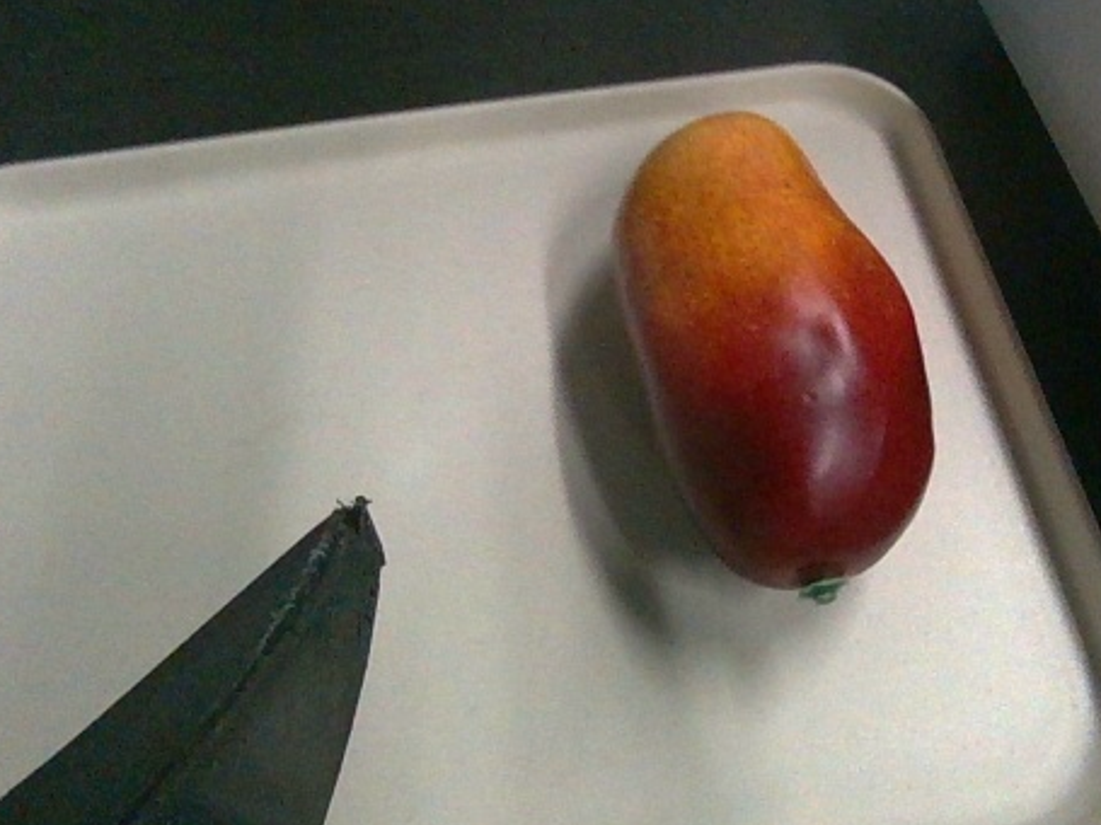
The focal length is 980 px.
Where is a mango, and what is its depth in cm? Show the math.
Position in the image: (773, 349)
Edge pixels: (648, 386), (912, 306)
Size in pixels = √((912 − 648)² + (386 − 306)²) = 276 px
Real size ≈ 5.7 cm
Depth = focal length × real size ÷ size in pixels = 980 × 5.7 ÷ 276 = 20.2 cm
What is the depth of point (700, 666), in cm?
20.6
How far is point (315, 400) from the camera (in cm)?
24.9
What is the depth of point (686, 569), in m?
0.219
